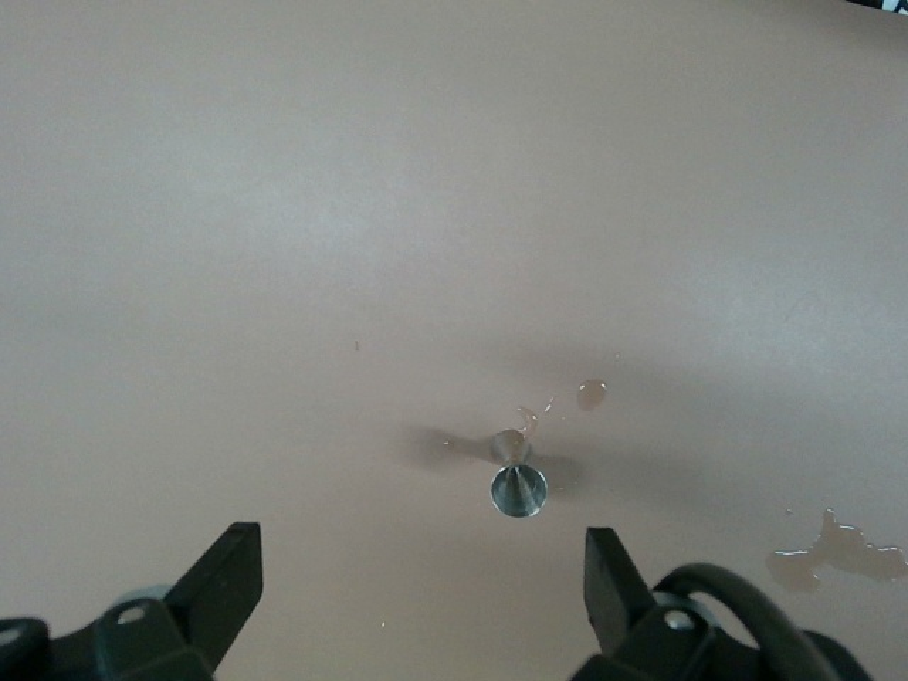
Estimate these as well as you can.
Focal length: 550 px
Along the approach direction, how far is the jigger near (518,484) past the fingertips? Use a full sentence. Depth-wise, along the approach, the jigger near (518,484) lies in front of the fingers by 0.31 metres.
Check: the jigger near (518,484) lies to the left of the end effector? Nope
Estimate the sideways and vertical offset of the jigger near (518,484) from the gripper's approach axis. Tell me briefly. Move 0.06 metres right and 0.09 metres down.
